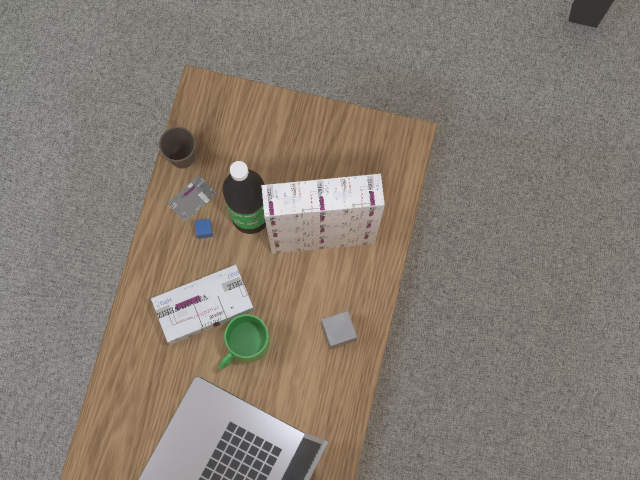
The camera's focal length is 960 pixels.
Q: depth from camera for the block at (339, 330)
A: 5.9 feet
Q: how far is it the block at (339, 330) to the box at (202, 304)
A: 0.9 feet
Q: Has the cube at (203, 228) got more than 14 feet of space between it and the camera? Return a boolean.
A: false
